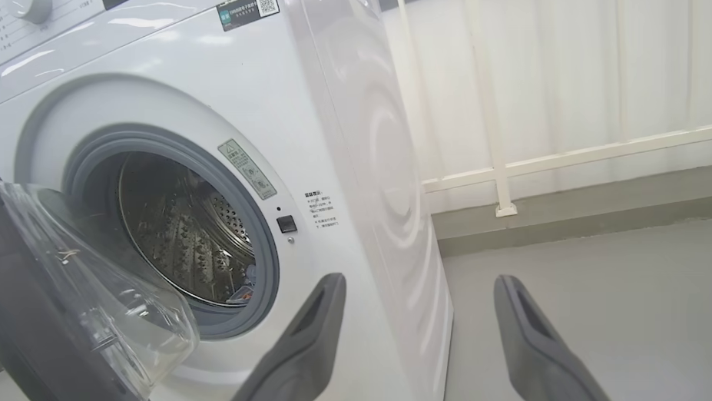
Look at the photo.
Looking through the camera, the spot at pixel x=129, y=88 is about 53.3 centimeters away.
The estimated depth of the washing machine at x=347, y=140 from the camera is 52.3 centimeters.
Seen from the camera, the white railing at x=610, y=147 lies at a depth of 130.0 centimeters.
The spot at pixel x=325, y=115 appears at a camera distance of 47.4 centimeters.
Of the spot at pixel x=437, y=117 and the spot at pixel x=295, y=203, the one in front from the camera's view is the spot at pixel x=295, y=203.
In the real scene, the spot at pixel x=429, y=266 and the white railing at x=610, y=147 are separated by 95.2 centimeters, point to point.
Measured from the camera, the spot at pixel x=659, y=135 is 123.8 centimeters away.
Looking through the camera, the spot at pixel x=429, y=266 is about 83.6 centimeters away.
